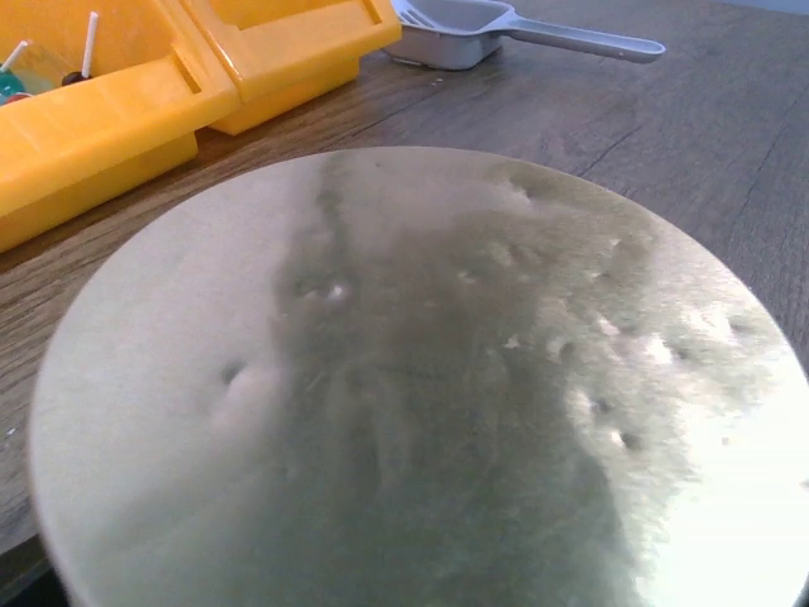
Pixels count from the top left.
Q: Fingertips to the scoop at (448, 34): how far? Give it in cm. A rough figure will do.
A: 27
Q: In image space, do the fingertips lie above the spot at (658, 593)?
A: yes
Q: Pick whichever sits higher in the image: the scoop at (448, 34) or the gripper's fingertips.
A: the scoop at (448, 34)
